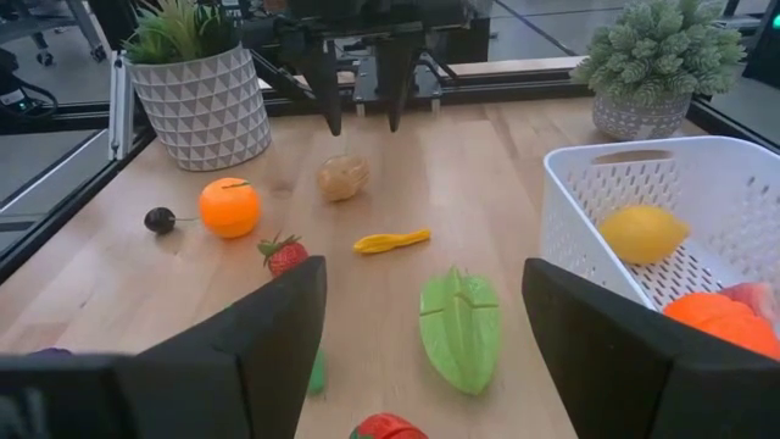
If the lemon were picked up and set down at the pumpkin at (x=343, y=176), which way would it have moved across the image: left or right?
left
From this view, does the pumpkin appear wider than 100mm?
nope
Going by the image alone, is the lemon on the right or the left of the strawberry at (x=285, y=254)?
right
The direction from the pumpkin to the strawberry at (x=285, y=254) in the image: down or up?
down
